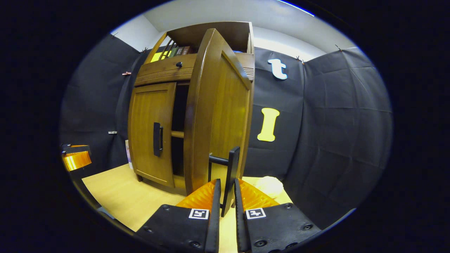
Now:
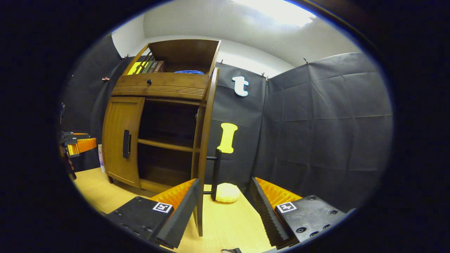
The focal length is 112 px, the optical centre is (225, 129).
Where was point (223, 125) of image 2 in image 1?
[264, 110]
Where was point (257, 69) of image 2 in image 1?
[290, 52]
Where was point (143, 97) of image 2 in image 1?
[173, 83]
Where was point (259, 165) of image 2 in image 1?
[300, 155]
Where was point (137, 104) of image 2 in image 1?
[168, 91]
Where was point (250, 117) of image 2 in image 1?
[291, 102]
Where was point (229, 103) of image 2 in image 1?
[268, 87]
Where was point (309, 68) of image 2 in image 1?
[343, 54]
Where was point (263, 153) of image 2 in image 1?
[305, 142]
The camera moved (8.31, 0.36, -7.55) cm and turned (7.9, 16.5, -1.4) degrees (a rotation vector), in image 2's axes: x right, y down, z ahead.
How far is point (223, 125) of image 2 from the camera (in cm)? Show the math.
Same point in image 1: (264, 110)
Lens distortion: small
Without the rotation = (264, 110) rotated by (-7.9, -16.5, 1.4) degrees = (230, 127)
Parallax in x = 230 - 223 = 7 px, too small to triangulate
Depth by eye ≈ 107.1 cm
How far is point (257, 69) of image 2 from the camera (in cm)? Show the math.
Same point in image 1: (290, 52)
Lens distortion: too large to triangulate
Depth by eye ≈ 126.5 cm
